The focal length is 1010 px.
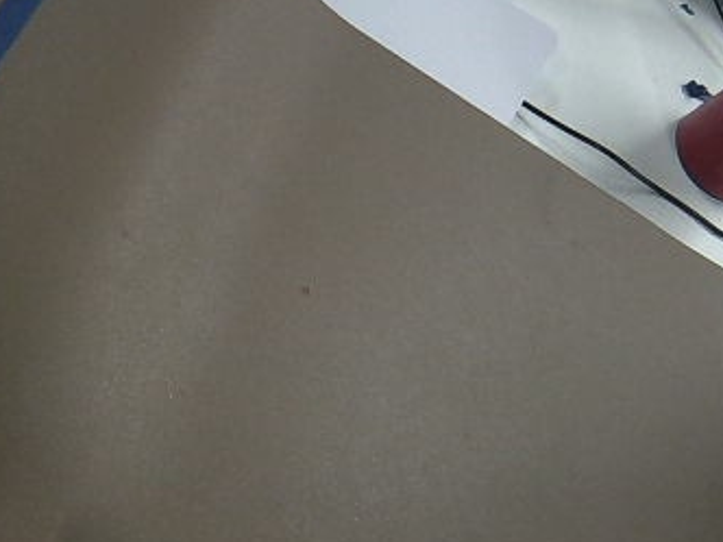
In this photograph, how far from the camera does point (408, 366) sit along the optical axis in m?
0.332

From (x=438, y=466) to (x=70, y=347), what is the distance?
122 mm

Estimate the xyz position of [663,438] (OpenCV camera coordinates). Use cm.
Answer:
(11.0, 6.1, 37.8)

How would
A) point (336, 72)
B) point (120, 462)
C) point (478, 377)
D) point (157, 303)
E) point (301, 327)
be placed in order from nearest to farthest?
point (120, 462), point (157, 303), point (301, 327), point (478, 377), point (336, 72)

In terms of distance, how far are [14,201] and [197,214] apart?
5.7 centimetres

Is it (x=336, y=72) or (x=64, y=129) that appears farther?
(x=336, y=72)

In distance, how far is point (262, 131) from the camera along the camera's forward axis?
0.343 metres

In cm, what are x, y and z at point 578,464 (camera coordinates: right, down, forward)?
(7.4, 6.6, 35.1)

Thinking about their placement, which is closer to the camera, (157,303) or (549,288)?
(157,303)

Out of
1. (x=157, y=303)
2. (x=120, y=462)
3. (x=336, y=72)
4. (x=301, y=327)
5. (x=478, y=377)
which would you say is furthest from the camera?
(x=336, y=72)

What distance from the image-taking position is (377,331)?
332 mm

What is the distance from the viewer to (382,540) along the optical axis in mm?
300

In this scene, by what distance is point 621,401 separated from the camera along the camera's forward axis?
0.376 m

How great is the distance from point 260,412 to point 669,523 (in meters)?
0.159

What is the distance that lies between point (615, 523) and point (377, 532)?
0.311 feet

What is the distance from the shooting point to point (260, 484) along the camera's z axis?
0.942 feet

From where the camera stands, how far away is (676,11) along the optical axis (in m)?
0.711

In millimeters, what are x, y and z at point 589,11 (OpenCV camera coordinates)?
(143, -164, 660)

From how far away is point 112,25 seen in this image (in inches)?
13.01

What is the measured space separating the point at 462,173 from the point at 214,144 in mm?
101

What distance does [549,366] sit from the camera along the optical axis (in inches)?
14.36

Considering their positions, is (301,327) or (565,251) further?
(565,251)
